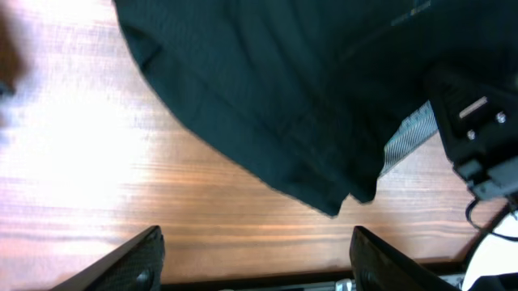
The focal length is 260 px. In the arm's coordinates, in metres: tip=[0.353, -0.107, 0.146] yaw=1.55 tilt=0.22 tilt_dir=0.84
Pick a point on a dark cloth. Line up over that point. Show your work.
Dark cloth: at (283, 76)
Going straight down, the gripper lands at: (229, 85)
Error right in the image ≈ 0.047 m
Error up in the image ≈ 0.005 m
Image right, in the arm's axes = (cos(yaw), sin(yaw)) = (cos(1.55), sin(1.55)) = (0.021, 1.000)
Image up, in the arm's axes = (-sin(yaw), cos(yaw)) = (-1.000, 0.021)
Move = error right * image right + error up * image up = 0.047 * (0.021, 1.000) + 0.005 * (-1.000, 0.021) = (-0.004, 0.047) m
New position = tip + move = (0.353, -0.107) + (-0.004, 0.047) = (0.349, -0.060) m
Length of the move = sqrt((-0.004)^2 + 0.047^2) = 0.047 m
Lined up before the move (within 0.02 m)? 0.047 >= 0.02, so no
